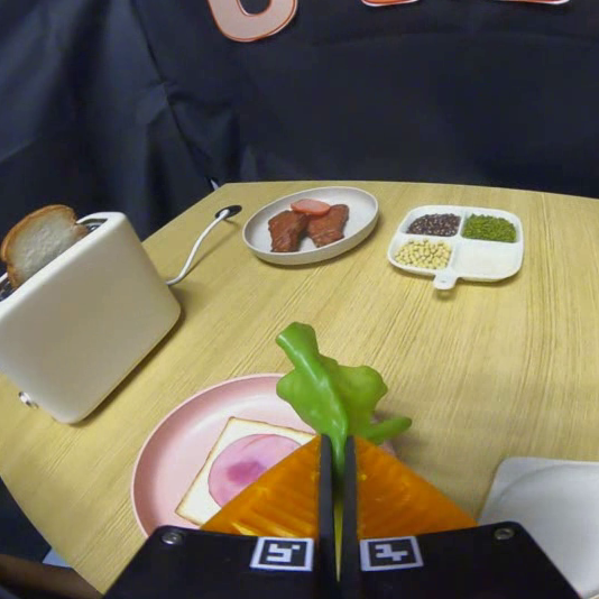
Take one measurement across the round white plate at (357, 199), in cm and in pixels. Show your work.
Actual span: about 20.6 cm
Edges: (245, 242), (377, 209)
Span in pixels = sqrt((377 - 245)^2 + (242 - 209)^2) = 136 px
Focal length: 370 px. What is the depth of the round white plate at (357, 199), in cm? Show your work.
Depth = focal length * actual span / span in pixels = 370 * 20.6 / 136 = 56.0 cm
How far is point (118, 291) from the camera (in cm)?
33.0
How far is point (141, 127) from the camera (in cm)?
89.4
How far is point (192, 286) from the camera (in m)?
0.496
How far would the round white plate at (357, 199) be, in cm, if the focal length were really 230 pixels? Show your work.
Depth = focal length * actual span / span in pixels = 230 * 20.6 / 136 = 34.8 cm
